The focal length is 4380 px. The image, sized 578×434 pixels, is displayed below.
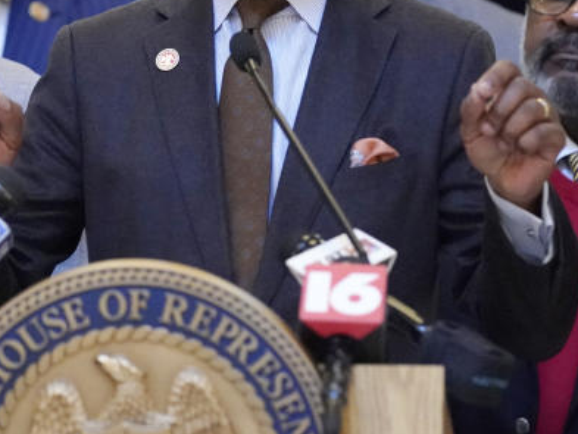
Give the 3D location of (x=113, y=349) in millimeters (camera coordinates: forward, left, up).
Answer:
(5651, 226, -171)

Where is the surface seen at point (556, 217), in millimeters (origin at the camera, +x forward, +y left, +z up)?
(6436, -393, 0)

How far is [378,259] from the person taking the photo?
5833 mm

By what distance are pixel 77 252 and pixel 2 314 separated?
8.72ft

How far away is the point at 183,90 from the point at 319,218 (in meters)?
0.40

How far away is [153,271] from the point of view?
5.65 meters

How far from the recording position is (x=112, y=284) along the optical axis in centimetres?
566

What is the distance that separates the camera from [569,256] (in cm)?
649

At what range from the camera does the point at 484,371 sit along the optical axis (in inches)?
230

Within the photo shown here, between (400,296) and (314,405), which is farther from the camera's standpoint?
(400,296)

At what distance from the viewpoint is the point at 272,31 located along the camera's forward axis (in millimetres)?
7186

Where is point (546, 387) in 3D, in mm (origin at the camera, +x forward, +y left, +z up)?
(8610, -505, -335)

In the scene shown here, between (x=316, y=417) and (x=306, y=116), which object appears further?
(x=306, y=116)

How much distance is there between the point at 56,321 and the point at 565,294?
42.9 inches

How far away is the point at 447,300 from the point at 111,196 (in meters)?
0.56

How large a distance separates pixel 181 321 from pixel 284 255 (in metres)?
0.83

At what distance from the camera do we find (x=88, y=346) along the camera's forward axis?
18.6 ft

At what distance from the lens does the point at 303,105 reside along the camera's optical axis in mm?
6919

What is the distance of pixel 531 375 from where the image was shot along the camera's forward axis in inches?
339

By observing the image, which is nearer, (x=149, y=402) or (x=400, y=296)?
(x=149, y=402)

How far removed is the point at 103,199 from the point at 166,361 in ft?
4.56
